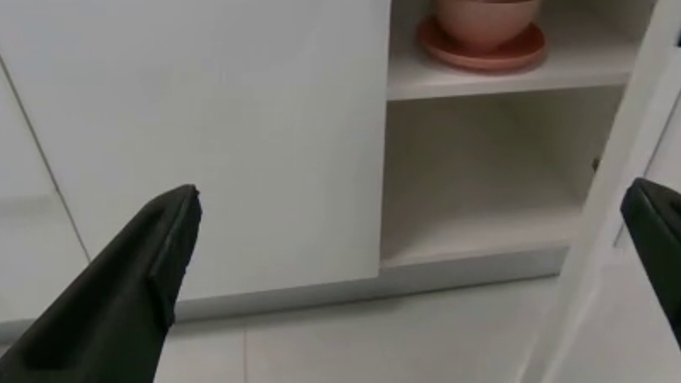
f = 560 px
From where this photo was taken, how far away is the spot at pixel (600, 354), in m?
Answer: 0.797
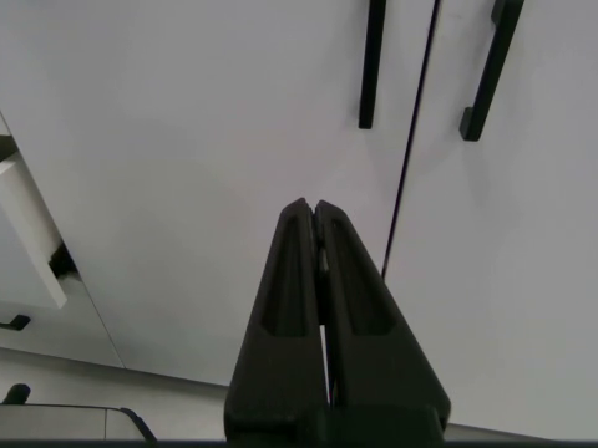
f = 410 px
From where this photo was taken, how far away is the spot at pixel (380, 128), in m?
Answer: 0.311
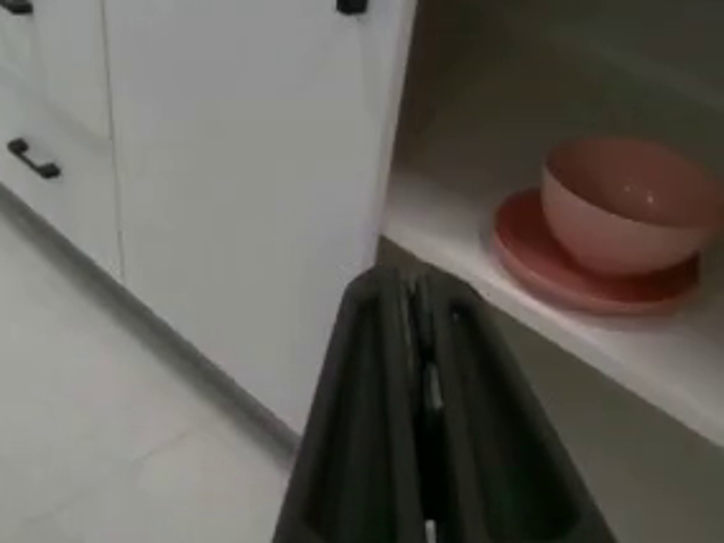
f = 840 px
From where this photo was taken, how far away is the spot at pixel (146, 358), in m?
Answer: 1.055
